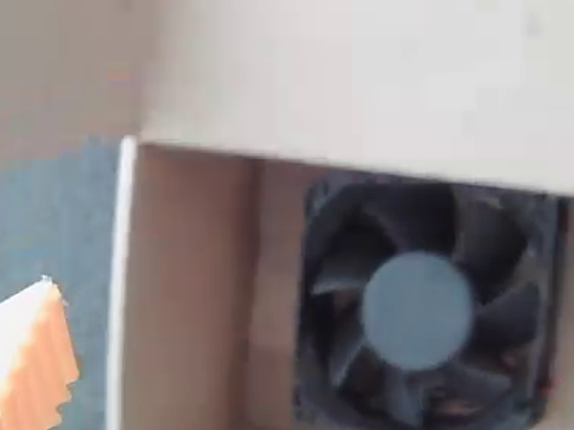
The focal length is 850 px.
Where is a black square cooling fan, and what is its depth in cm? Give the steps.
Location: (421, 314)
Endpoints: (300, 298), (552, 322)
Apparent span = √((552 - 300)² + (322 - 298)²) = 253 px
Real span ≈ 9.6 cm
Distance from the camera = focal length · real span / apparent span = 850 · 9.6 / 253 = 32.3 cm
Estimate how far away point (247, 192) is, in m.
0.34
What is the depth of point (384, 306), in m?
0.31
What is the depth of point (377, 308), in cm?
31.3
